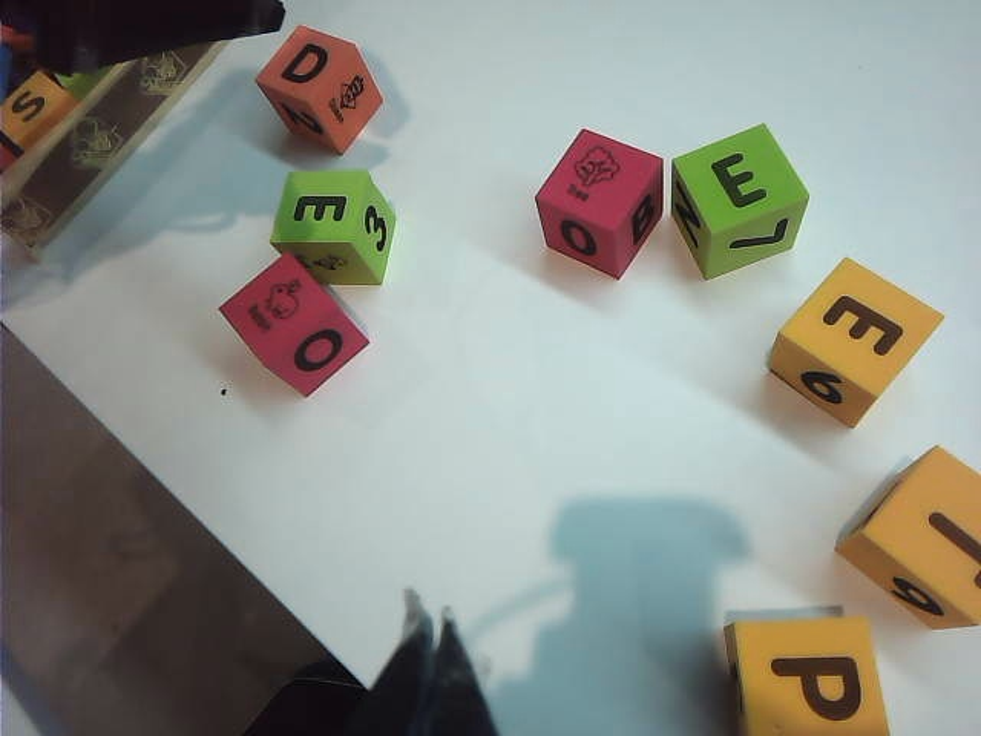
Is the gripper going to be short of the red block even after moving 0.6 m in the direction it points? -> no
